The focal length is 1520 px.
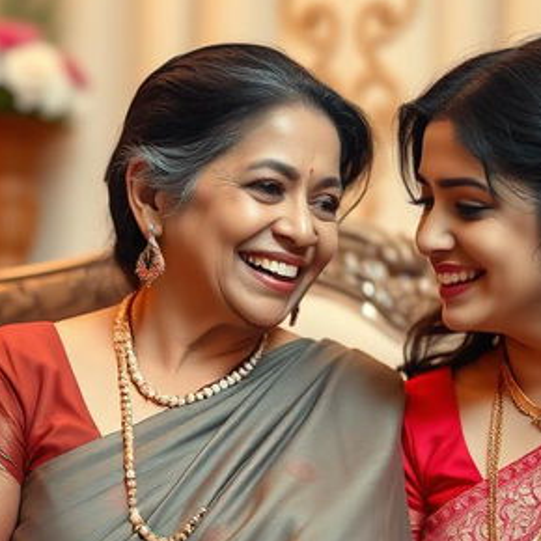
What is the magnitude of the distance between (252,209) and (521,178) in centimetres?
37

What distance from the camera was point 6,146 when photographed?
3943 millimetres

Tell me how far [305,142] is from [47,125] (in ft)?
6.37

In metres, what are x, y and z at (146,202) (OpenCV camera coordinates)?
(-0.18, -0.10, 2.22)

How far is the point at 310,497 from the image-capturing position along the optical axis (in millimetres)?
2022

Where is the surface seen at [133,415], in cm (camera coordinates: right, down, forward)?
(-19, 20, 212)

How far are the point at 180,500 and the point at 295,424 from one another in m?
0.21

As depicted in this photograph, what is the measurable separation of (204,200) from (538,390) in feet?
1.85

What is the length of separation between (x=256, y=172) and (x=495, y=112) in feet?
1.11

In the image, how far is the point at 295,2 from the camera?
3.94 m

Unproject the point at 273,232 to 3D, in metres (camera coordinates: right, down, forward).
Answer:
(0.00, -0.05, 2.12)

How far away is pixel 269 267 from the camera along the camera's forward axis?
84.1 inches

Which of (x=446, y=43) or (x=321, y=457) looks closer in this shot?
(x=321, y=457)

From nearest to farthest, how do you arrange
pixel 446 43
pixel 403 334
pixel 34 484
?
pixel 34 484, pixel 403 334, pixel 446 43

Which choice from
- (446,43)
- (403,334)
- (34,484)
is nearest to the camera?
(34,484)

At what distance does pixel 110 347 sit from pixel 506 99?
667mm

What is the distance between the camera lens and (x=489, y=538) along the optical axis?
6.90 ft

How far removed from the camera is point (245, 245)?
6.97 feet

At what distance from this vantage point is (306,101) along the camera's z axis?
2.17 meters

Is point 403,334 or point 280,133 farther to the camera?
point 403,334

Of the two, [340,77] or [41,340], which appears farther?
[340,77]

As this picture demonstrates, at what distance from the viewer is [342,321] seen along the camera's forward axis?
278 centimetres

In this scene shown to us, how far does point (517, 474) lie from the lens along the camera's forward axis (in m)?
2.13
